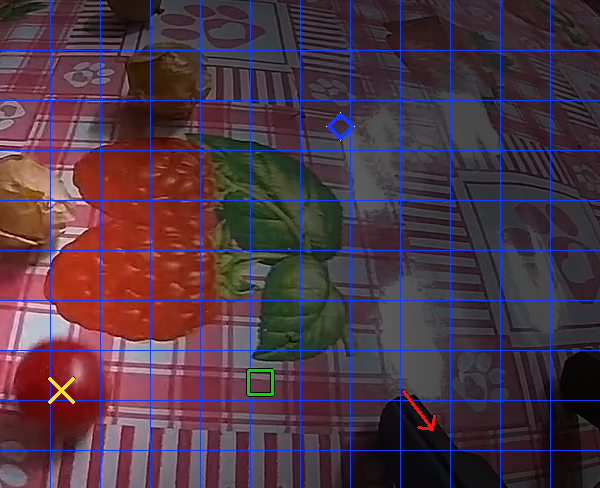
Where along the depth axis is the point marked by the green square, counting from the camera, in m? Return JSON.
{"answer_m": 0.122}
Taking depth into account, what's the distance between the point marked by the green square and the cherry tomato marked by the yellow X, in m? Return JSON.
{"answer_m": 0.049}
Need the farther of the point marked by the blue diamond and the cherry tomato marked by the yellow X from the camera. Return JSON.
{"answer": "point marked by the blue diamond"}
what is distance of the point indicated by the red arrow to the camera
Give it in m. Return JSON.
{"answer_m": 0.098}
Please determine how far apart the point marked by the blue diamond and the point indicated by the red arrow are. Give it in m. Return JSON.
{"answer_m": 0.124}
